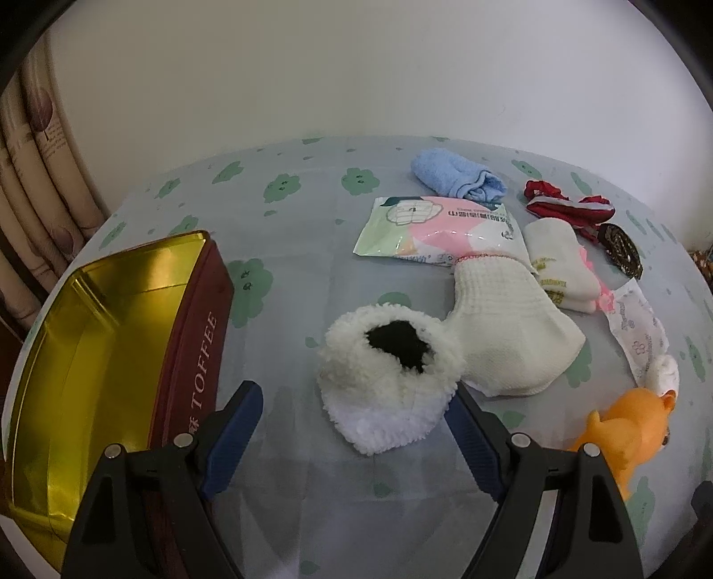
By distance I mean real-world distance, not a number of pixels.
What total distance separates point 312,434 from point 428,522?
0.07 meters

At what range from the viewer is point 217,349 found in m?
0.15

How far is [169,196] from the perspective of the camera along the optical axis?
1.087 feet

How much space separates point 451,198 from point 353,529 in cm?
24.5

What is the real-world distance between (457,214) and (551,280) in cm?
8.7

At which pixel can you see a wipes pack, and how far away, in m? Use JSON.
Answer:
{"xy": [440, 232], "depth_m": 0.180}

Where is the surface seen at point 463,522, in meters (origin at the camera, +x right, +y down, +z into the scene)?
(0.051, 0.099, 0.088)

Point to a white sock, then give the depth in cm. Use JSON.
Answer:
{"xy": [507, 330], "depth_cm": 12.5}

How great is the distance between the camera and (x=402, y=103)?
0.34 meters

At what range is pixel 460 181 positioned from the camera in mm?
226

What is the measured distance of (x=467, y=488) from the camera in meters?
0.10

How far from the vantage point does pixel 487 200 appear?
21.7 cm

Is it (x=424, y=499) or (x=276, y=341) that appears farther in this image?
(x=276, y=341)

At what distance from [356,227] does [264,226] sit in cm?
8.8

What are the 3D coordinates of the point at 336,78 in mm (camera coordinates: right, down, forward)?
(-23, -348, 308)

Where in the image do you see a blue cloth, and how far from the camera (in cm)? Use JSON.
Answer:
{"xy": [454, 178], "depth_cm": 23.2}

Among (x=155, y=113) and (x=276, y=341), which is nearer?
(x=276, y=341)

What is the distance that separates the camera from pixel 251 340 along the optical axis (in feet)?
0.53

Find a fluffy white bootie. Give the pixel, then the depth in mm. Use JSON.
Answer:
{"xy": [388, 377], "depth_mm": 94}

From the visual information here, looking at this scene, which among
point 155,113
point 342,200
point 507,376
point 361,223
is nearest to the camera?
point 507,376

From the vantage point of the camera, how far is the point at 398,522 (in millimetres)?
92
